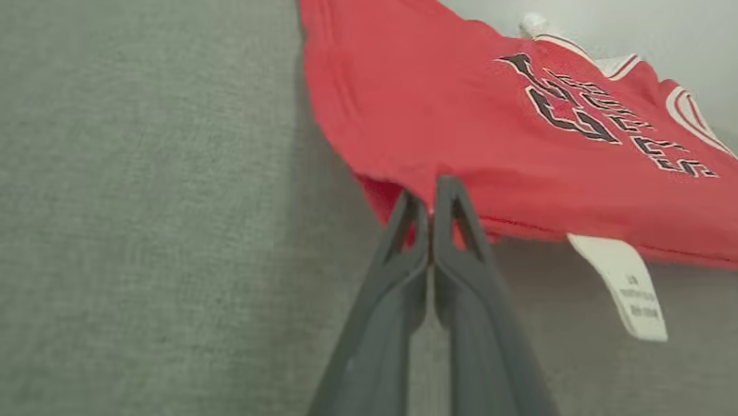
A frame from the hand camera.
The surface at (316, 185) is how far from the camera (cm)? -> The depth is 18.3 cm.
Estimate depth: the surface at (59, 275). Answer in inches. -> Around 5.3 in.
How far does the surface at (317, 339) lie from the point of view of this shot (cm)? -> It's 14.6 cm away.
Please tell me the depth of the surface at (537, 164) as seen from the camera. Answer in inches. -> It's about 7.5 in away.
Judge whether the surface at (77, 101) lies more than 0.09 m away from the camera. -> yes
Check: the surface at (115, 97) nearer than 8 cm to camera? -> no
